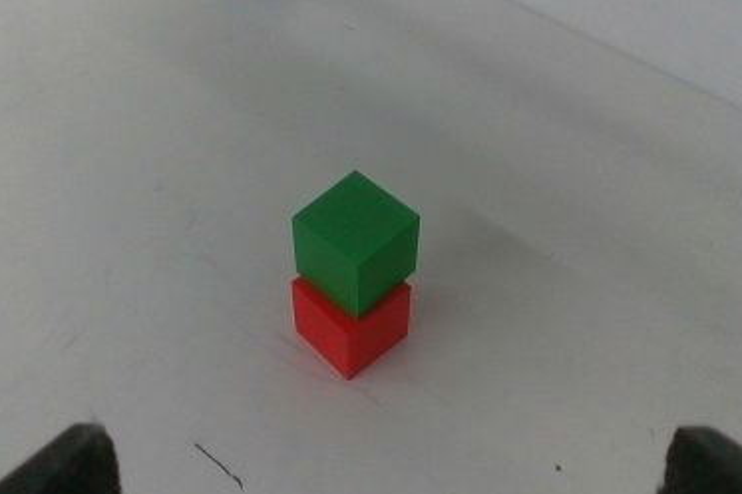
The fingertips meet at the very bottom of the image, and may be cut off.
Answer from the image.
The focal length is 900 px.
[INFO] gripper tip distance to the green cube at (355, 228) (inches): 14.0
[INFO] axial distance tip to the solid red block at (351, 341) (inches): 14.1
